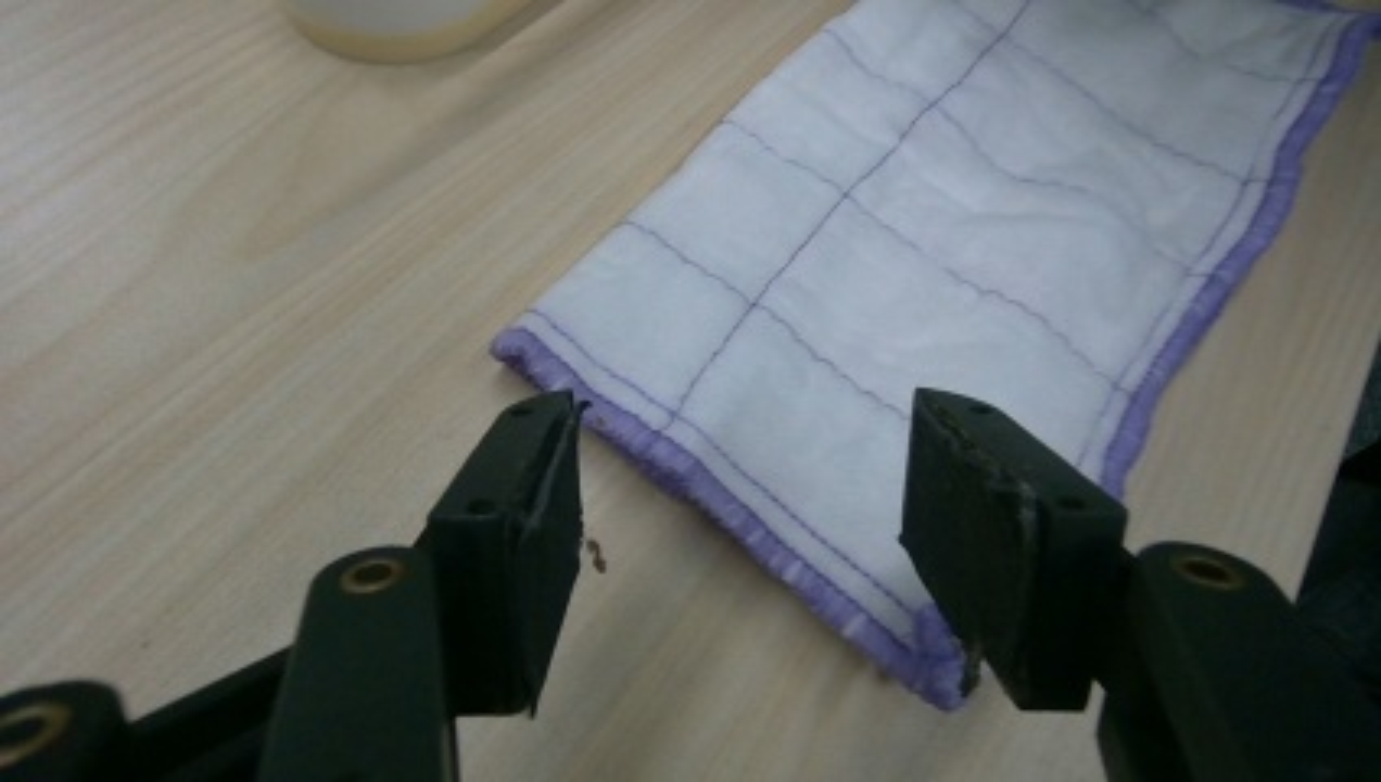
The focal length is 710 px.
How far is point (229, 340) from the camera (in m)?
0.16
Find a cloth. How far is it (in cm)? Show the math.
Pixel: (910, 294)
Edge pixels: (772, 72), (1171, 377)
Apparent size = sqrt((1171 - 772)^2 + (377 - 72)^2) = 502 px
Physical size: about 13.5 cm
Distance = focal length * physical size / apparent size = 710 * 13.5 / 502 = 19.1 cm
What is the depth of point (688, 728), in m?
0.14
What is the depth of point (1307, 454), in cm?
17.6
